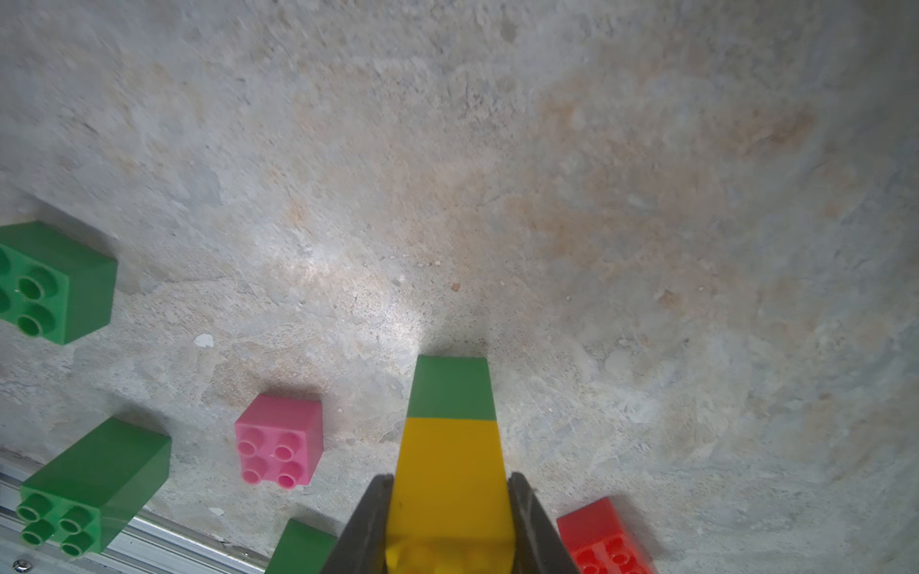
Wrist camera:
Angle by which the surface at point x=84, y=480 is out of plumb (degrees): 7
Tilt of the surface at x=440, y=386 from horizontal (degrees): 87
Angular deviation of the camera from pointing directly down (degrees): 22
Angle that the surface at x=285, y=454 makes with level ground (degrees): 7
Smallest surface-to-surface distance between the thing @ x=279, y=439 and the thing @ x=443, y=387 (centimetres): 5.2
